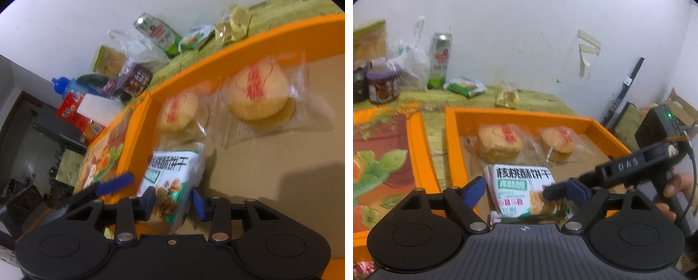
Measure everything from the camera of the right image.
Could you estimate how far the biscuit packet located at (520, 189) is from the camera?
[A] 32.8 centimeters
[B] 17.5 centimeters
B
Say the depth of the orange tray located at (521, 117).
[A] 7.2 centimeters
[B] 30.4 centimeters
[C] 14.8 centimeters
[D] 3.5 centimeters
B
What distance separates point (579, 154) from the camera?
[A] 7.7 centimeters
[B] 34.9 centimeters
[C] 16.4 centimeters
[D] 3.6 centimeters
B
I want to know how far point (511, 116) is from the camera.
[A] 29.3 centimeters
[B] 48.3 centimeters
A
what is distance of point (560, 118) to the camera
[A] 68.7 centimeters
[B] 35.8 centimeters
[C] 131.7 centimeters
B
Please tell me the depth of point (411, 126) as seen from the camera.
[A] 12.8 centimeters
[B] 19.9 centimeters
B
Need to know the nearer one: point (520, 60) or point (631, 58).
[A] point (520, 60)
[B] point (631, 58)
A
